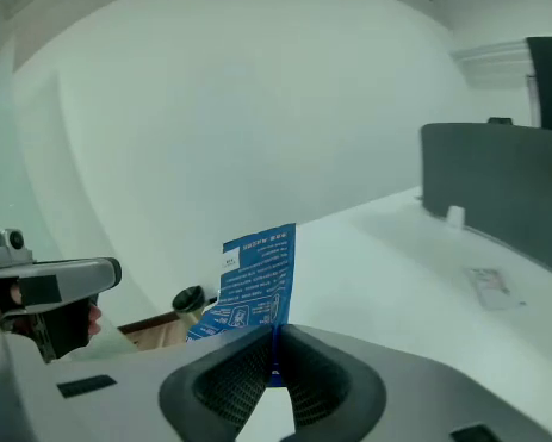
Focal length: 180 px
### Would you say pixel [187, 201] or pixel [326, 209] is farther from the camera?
pixel [326, 209]

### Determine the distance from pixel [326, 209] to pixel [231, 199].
70.6 centimeters

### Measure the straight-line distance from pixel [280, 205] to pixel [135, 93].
123.3 centimeters

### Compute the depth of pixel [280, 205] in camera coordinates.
127.0 centimeters

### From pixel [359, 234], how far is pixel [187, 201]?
105.1 centimeters

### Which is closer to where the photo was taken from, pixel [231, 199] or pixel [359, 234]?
pixel [359, 234]

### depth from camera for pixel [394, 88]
118.9 centimeters

